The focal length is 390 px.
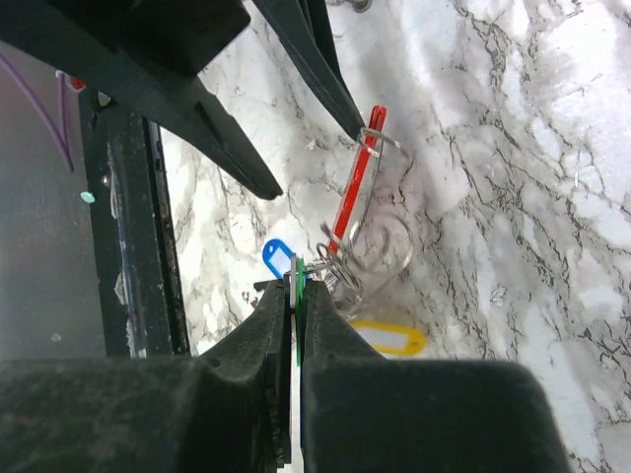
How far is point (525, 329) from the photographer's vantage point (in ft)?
0.662

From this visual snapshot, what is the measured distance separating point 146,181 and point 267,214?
179 millimetres

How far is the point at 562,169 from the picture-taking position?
0.634ft

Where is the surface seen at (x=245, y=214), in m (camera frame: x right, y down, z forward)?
(-0.060, -0.021, 0.321)

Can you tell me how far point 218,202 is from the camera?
1.117ft

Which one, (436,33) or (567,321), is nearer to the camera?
(567,321)

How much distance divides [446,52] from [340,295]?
16.2cm

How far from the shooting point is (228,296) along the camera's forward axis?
33.3 centimetres

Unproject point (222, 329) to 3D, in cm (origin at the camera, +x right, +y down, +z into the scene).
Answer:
(-8.4, 7.9, 33.6)

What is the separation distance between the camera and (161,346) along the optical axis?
390mm

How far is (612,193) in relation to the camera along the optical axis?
0.181m

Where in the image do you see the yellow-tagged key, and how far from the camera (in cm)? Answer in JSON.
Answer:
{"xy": [389, 338], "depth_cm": 24.5}

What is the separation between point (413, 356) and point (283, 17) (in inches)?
7.64

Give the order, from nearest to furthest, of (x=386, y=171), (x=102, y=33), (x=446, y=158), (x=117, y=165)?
(x=102, y=33) → (x=446, y=158) → (x=386, y=171) → (x=117, y=165)

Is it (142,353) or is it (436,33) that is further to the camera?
(142,353)

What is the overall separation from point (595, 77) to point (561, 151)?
0.121 feet

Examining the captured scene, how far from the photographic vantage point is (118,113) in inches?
17.34

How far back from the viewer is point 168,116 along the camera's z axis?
0.148 metres
